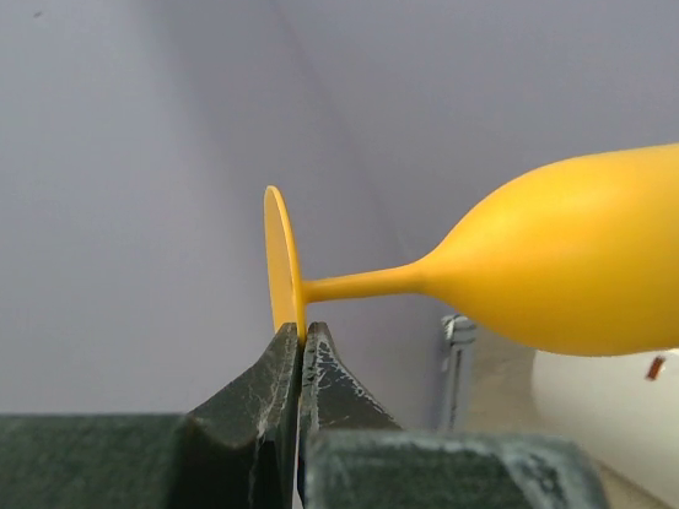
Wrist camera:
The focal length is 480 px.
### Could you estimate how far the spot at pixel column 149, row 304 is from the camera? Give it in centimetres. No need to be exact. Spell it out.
thirty-six centimetres

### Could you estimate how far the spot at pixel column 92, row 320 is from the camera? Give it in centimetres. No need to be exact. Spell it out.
thirty-two centimetres

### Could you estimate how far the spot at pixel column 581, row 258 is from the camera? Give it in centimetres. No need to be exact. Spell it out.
fourteen centimetres

